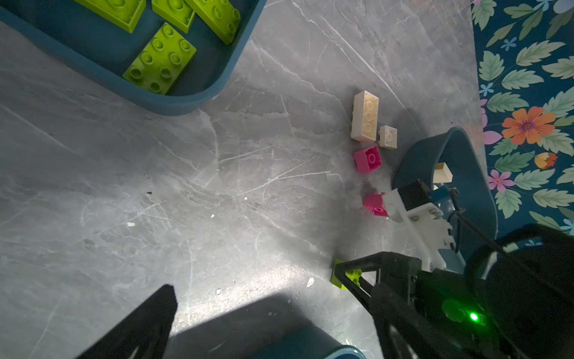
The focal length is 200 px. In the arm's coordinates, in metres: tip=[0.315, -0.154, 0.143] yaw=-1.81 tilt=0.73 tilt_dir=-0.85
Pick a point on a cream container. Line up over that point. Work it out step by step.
Cream container: at (413, 161)
Spot straight below the gripper: (217, 247)
Error right in the image: about 0.315 m
Error up in the image: about 0.107 m
Image right, in the arm's axes = (cos(yaw), sin(yaw)) = (cos(-1.81), sin(-1.81)) = (-0.237, -0.972)
Image up, in the arm's axes = (-sin(yaw), cos(yaw)) = (0.972, -0.237)
Move = error right * image right + error up * image up = 0.315 * (-0.237, -0.972) + 0.107 * (0.972, -0.237) = (0.029, -0.332) m
Target = tip + move = (0.315, -0.154) + (0.029, -0.332) = (0.344, -0.486) m
Distance to move = sqrt(0.029^2 + (-0.332)^2) = 0.333 m
Lined up to begin with (within 0.02 m)? 0.333 >= 0.02, so no
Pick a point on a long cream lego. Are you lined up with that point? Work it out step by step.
Long cream lego: at (365, 117)
Spot straight below the gripper: (217, 247)
Error right in the image: about 0.200 m
Error up in the image: about 0.158 m
Image right, in the arm's axes = (cos(yaw), sin(yaw)) = (cos(-1.81), sin(-1.81)) = (-0.237, -0.972)
Image up, in the arm's axes = (-sin(yaw), cos(yaw)) = (0.972, -0.237)
Move = error right * image right + error up * image up = 0.200 * (-0.237, -0.972) + 0.158 * (0.972, -0.237) = (0.106, -0.232) m
Target = tip + move = (0.315, -0.154) + (0.106, -0.232) = (0.421, -0.386) m
Distance to move = sqrt(0.106^2 + (-0.232)^2) = 0.255 m
Lined up (within 0.02 m)? 0.255 >= 0.02, so no
